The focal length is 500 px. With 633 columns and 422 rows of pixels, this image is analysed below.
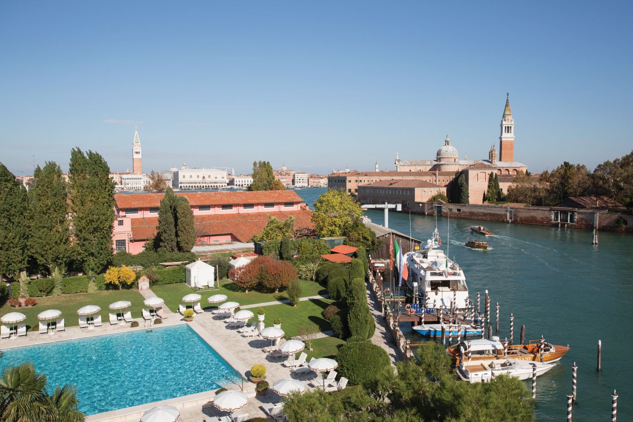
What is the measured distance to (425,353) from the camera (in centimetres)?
1073

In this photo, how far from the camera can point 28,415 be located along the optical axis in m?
11.7

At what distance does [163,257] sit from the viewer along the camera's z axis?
34.9m

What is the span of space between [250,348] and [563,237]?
50666 millimetres

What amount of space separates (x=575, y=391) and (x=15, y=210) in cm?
2947

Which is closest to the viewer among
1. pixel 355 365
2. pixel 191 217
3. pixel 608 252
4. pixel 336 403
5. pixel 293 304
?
pixel 336 403

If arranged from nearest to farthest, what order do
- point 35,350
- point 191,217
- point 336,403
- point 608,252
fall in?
point 336,403
point 35,350
point 191,217
point 608,252

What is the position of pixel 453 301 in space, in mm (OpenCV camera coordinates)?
(7309, 4810, 26262)

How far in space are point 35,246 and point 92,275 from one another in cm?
358

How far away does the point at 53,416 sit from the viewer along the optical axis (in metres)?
12.0

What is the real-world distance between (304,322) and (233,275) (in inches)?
293

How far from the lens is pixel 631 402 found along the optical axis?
57.7 feet

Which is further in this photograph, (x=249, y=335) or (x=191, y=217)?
(x=191, y=217)

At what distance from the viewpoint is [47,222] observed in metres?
29.5

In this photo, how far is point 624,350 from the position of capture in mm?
22384

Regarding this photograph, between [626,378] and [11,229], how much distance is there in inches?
1240

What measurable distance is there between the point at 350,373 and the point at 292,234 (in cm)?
2364

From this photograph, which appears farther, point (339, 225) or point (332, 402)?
point (339, 225)

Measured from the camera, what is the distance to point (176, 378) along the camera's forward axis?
58.7ft

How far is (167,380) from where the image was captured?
58.2ft

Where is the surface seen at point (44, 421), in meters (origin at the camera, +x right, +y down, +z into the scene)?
(-6.41, 4.97, 11.79)

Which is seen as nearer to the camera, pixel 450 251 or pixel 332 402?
pixel 332 402

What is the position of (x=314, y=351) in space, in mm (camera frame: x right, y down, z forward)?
(-71, 5670, 19981)
